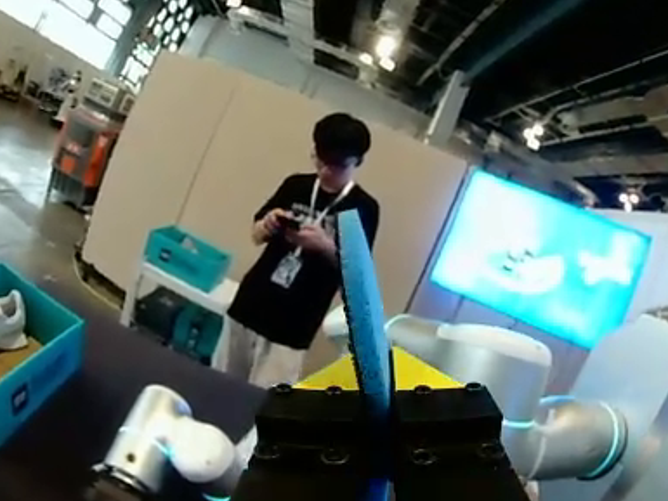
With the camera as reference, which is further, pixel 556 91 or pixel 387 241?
pixel 556 91

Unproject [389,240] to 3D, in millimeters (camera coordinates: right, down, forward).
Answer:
(321, -59, 2116)

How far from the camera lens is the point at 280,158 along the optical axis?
7.279 ft

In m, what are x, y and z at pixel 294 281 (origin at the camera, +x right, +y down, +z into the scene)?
(-0.150, 0.118, 1.370)

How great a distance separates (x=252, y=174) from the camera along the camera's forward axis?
2244 millimetres

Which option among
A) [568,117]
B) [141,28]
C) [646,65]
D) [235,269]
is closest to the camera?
[235,269]

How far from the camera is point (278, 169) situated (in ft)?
7.302

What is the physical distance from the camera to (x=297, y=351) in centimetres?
141.7

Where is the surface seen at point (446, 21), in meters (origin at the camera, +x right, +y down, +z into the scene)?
(1.646, -3.470, 4.598)

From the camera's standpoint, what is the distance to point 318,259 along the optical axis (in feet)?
4.512

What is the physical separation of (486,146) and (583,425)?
7242 millimetres

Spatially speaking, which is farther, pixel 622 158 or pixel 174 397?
pixel 622 158

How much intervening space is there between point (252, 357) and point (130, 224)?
5.163 ft

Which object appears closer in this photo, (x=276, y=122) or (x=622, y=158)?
(x=276, y=122)

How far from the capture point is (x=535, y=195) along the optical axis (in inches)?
64.07

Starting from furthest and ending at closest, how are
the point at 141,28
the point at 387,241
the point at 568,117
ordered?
the point at 141,28, the point at 568,117, the point at 387,241

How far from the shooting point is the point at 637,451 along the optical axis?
30.0 centimetres

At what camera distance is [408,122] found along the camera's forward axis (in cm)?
688.6

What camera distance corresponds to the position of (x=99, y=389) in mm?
688

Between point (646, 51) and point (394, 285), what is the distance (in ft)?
13.136

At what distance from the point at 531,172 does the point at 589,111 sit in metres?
2.100

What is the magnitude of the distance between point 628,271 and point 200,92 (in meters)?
2.773

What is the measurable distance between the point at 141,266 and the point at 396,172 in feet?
4.886
